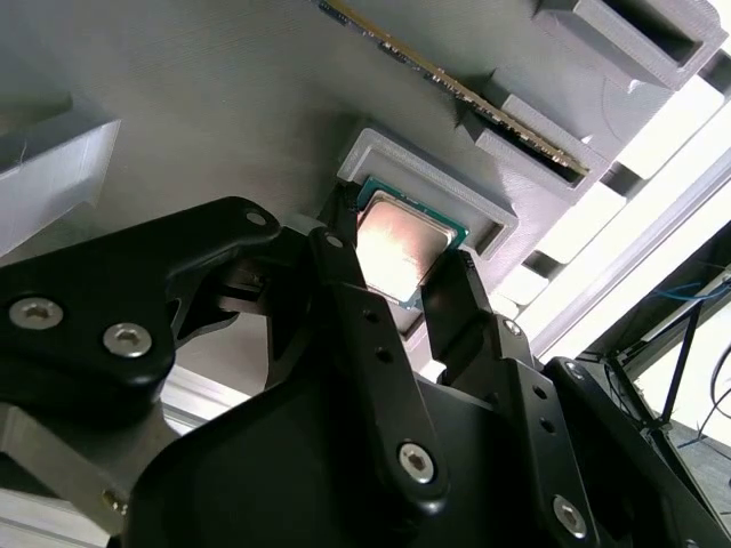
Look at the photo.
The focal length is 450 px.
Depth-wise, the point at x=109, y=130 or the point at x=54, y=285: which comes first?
the point at x=54, y=285

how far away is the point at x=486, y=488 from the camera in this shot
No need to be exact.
7 centimetres

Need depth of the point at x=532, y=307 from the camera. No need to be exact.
18 centimetres

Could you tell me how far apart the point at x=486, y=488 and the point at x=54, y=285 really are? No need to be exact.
8 centimetres

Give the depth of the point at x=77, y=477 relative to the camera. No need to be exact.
6 centimetres

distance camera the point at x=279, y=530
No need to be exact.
6 centimetres

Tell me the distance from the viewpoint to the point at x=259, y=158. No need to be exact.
15 centimetres

